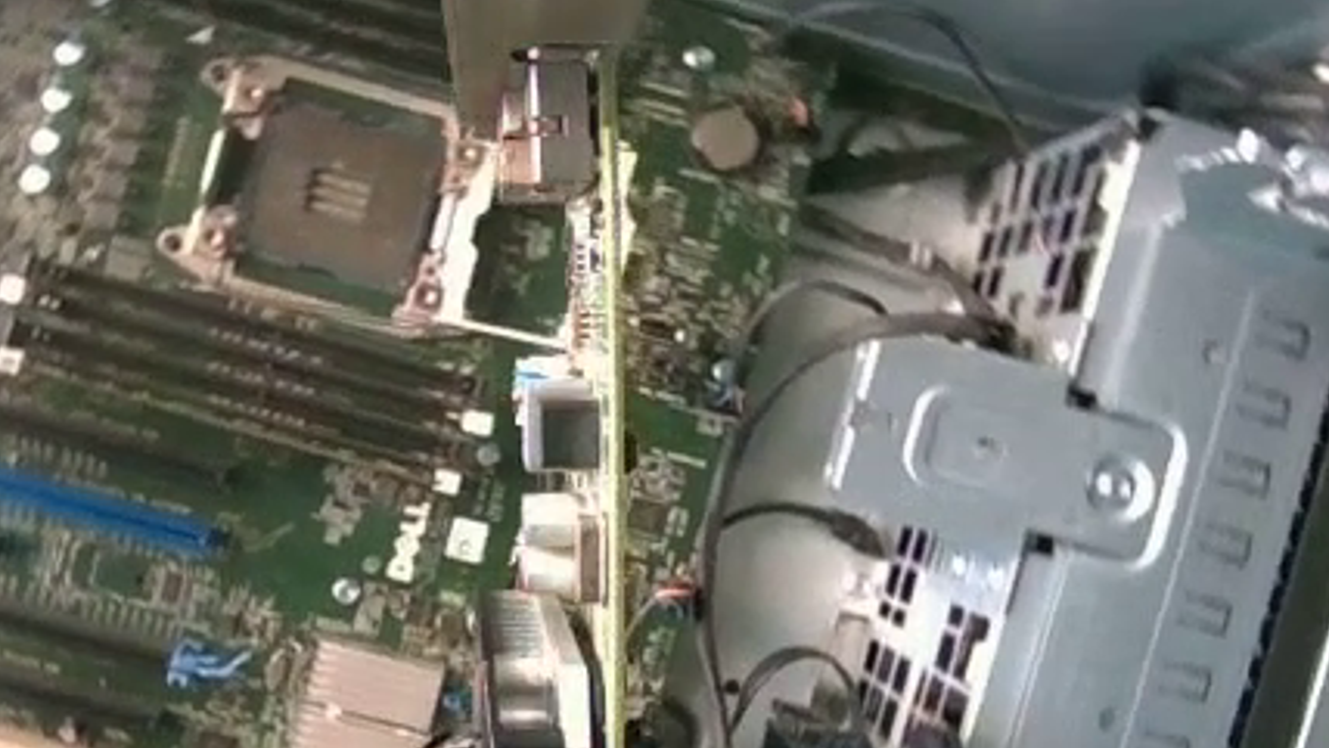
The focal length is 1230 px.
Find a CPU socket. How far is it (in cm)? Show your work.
Pixel: (343, 187)
Opposite edges: (205, 162), (477, 223)
Size in the image = √((477 − 205)² + (223 − 162)²) = 279 px
True size ≈ 8.8 cm
Distance = focal length × true size ÷ size in the image = 1230 × 8.8 ÷ 279 = 38.8 cm
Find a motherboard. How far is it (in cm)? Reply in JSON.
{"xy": [197, 426], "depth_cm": 38.9}
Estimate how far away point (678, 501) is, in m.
0.396
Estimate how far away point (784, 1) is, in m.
0.375
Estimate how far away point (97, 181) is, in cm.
38.6
